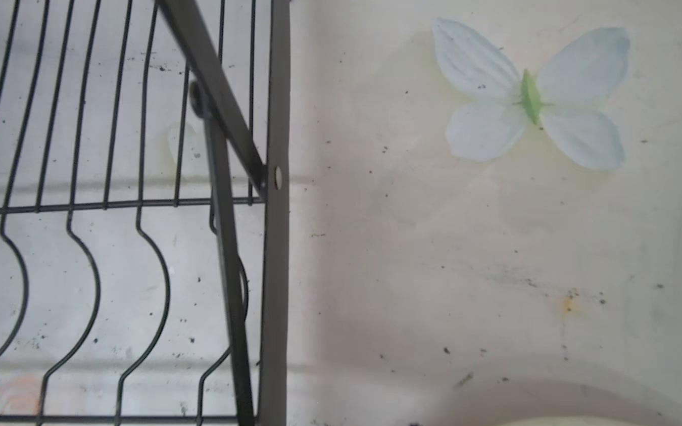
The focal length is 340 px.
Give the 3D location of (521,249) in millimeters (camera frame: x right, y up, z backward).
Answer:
(88, -18, -177)

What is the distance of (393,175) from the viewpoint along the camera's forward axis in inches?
7.41

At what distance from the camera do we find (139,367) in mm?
150

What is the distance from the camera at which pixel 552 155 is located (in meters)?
0.193

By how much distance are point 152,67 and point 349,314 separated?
0.173 metres

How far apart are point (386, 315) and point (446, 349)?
3.2 centimetres

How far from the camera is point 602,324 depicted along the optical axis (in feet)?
0.547

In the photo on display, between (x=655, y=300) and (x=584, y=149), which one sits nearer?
(x=655, y=300)

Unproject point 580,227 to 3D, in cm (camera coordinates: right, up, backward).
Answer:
(11.7, -0.8, -18.1)

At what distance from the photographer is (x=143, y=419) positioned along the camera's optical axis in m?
0.143

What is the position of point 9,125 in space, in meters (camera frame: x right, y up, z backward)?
(-0.190, 0.047, -0.183)

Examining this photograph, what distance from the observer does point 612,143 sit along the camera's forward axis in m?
0.195

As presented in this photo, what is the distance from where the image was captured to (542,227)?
0.181 meters

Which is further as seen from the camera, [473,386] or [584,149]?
[584,149]

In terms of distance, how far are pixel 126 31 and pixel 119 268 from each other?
0.131m

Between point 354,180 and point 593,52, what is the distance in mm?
148

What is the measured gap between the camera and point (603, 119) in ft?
0.656

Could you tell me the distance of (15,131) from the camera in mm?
182

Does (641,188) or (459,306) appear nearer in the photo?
(459,306)

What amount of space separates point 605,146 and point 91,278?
273 millimetres

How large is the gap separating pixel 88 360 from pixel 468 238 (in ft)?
0.649
